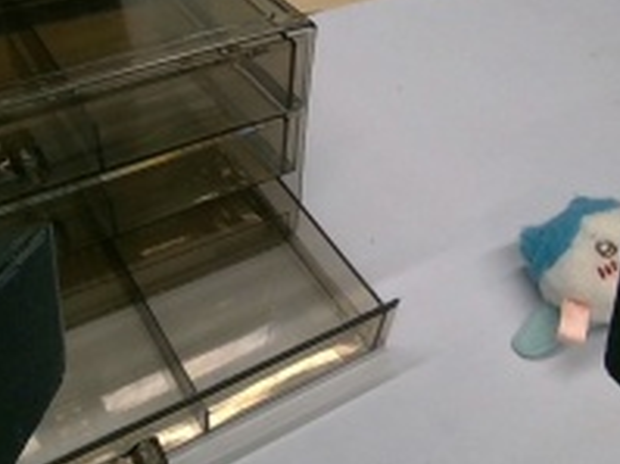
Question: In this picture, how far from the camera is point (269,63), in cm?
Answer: 23.6cm

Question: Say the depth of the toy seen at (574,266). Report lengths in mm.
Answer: 270mm

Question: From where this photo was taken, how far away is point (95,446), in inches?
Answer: 7.8in

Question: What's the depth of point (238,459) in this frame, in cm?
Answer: 23.0cm

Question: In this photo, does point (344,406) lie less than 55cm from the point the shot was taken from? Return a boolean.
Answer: true

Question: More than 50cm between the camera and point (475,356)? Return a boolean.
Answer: false

